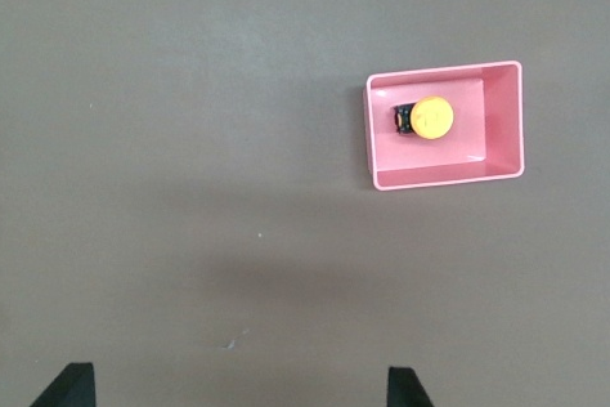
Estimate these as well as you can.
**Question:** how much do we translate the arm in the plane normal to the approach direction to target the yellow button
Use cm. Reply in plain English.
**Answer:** The alignment correction needed for the yellow button in the end effector's frame is 15.3 centimeters right and 9.7 centimeters up.

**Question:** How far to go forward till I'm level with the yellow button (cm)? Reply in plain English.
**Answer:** Looking down the gripper's axis, the fingertips are behind the yellow button by 30.2 centimeters.

